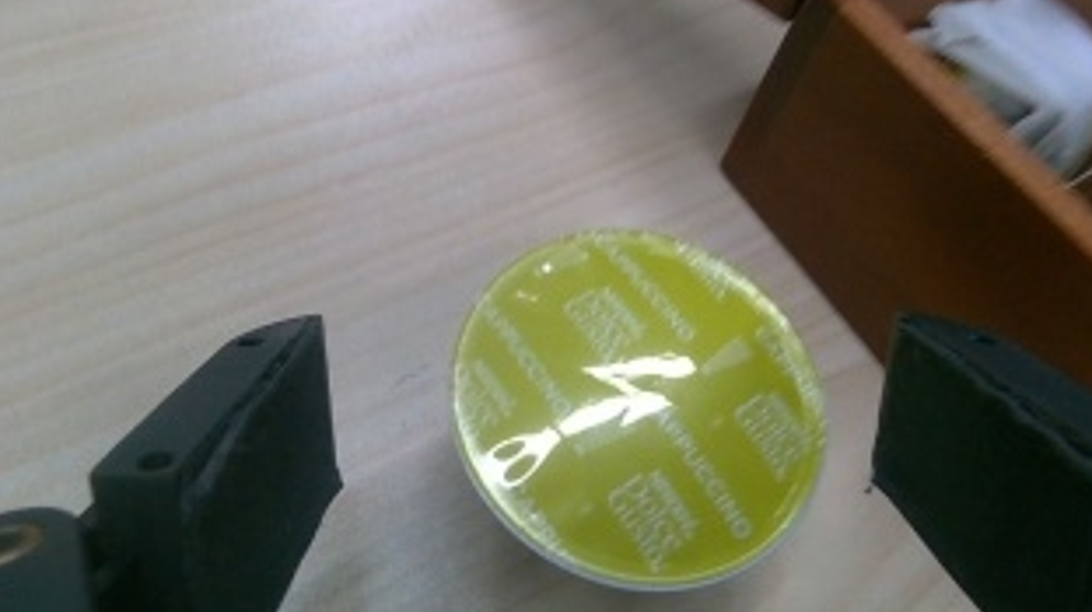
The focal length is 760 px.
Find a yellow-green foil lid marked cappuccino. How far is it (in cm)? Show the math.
Location: (642, 417)
Endpoints: (466, 325), (807, 496)
Apparent span = √((807 - 466)² + (496 - 325)²) = 381 px
Actual span ≈ 5.2 cm
Depth = focal length × actual span / apparent span = 760 × 5.2 / 381 = 10.4 cm
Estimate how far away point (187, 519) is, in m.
0.06
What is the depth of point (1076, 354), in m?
0.12
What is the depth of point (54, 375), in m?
0.13
